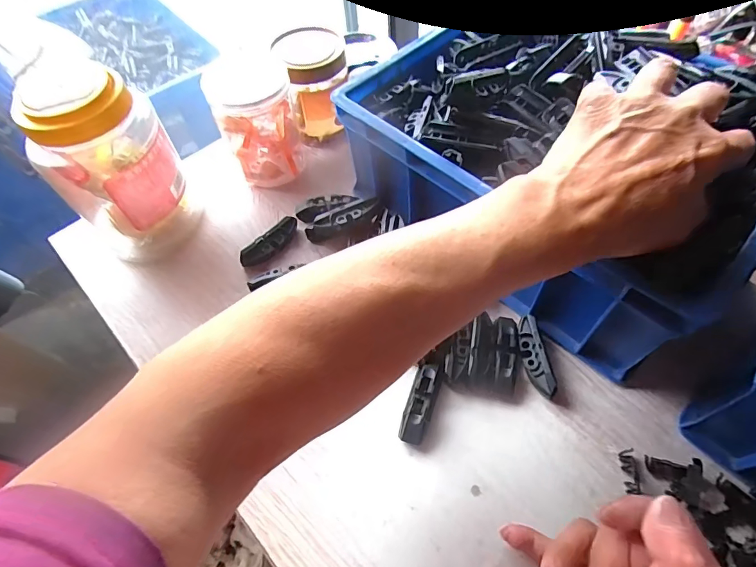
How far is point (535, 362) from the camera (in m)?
0.356
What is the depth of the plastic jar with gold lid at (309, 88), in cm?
49.9
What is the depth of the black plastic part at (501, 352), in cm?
37.2
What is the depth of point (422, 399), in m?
0.344
